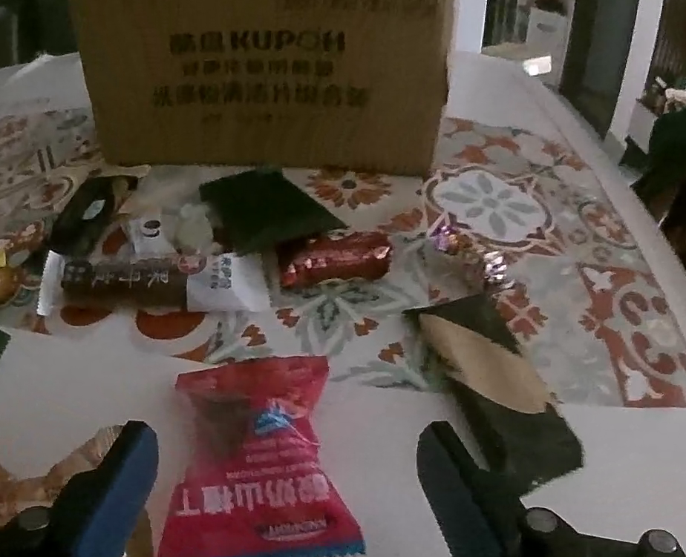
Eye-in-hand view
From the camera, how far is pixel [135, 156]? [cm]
~28.9 centimeters.

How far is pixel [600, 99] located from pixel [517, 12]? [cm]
~111.1 centimeters.

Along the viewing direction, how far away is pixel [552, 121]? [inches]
~16.3 inches.

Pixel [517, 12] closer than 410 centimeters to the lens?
Yep.

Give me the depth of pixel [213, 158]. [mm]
~291 millimeters.

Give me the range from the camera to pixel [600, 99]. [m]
~2.487 meters.

